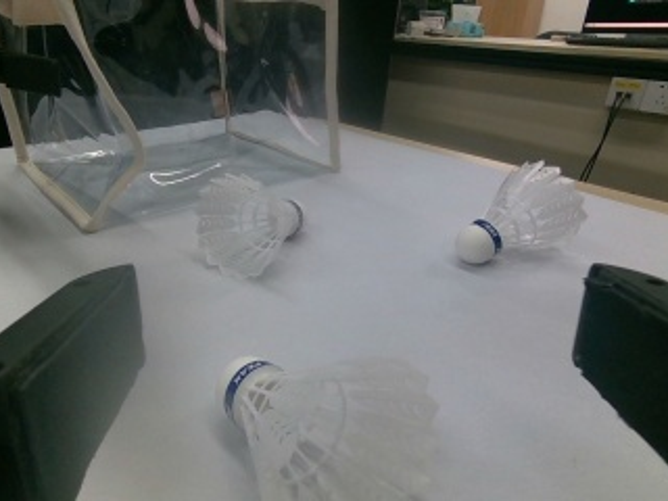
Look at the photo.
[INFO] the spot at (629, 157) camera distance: 134.5cm
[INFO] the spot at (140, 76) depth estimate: 32.5cm
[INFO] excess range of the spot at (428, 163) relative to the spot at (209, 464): 33.0cm
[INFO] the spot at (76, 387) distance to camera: 6.2cm
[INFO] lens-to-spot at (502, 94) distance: 155.3cm
